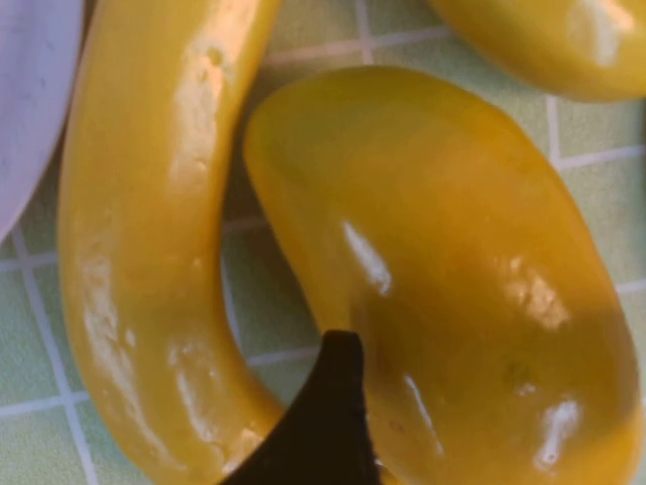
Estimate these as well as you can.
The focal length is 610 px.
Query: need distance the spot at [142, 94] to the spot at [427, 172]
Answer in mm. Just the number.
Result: 58
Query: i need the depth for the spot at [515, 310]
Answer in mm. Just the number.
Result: 114
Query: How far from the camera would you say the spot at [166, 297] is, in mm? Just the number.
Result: 128
